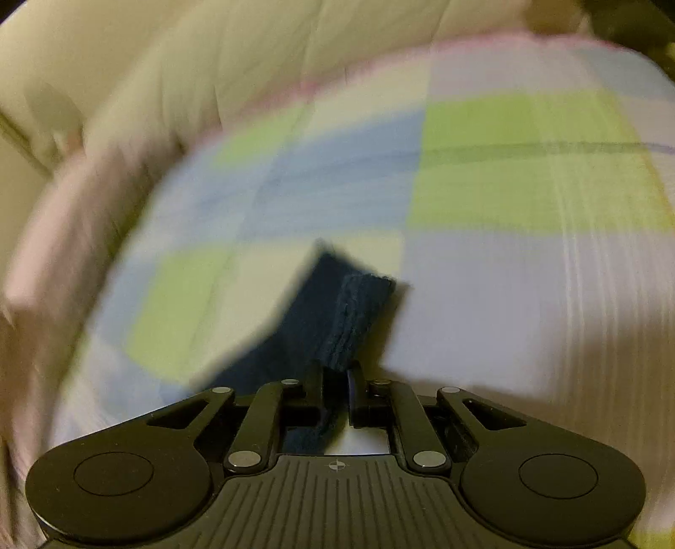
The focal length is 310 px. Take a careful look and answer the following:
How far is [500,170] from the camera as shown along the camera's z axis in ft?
0.512

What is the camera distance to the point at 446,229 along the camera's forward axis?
0.156 m

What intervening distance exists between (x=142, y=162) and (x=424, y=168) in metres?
0.616

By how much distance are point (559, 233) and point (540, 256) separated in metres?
0.019

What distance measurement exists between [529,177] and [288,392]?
0.165 m

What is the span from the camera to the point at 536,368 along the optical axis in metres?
0.102

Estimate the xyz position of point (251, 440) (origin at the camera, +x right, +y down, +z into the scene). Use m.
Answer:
(-0.020, 0.034, 0.063)

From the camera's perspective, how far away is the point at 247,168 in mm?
327

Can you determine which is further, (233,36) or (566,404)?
(233,36)

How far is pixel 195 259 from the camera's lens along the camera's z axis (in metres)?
0.286

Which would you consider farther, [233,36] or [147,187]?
[147,187]

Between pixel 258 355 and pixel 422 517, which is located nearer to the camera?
pixel 422 517

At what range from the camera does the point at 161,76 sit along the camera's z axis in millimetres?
422

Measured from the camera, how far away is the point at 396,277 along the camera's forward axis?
15.8cm

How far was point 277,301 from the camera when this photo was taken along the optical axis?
198 mm

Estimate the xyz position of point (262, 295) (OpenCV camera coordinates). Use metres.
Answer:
(-0.052, 0.003, 0.208)

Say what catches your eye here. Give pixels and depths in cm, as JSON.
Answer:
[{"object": "sweater cuff", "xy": [338, 313], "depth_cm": 13.8}]

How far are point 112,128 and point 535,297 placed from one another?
27.93 inches
